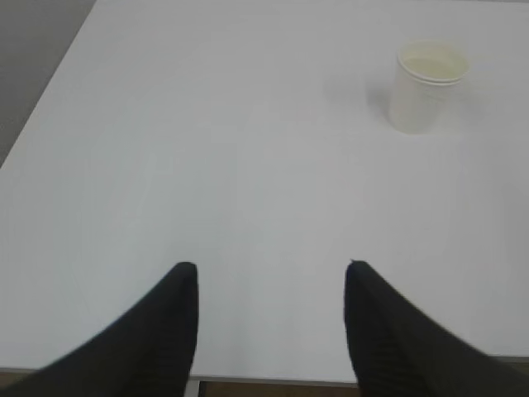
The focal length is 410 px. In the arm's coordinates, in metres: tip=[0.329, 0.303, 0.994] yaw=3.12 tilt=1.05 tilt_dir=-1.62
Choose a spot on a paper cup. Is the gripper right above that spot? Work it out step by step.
Paper cup: at (429, 88)
Spot straight below the gripper: below the image
Gap right in the image ~ 0.169 m
Gap up in the image ~ 0.289 m
Image right, in the arm's axes = (cos(yaw), sin(yaw)) = (cos(3.12), sin(3.12)) = (-1.000, 0.022)
Image up, in the arm's axes = (-sin(yaw), cos(yaw)) = (-0.022, -1.000)
Move = gap right * image right + gap up * image up = 0.169 * (-1.000, 0.022) + 0.289 * (-0.022, -1.000) = (-0.175, -0.285) m
New position = tip + move = (0.329, 0.303) + (-0.175, -0.285) = (0.154, 0.018) m
Length of the move = sqrt((-0.175)**2 + (-0.285)**2) = 0.334 m
Lined up (within 0.02 m)? 0.334 >= 0.02, so no
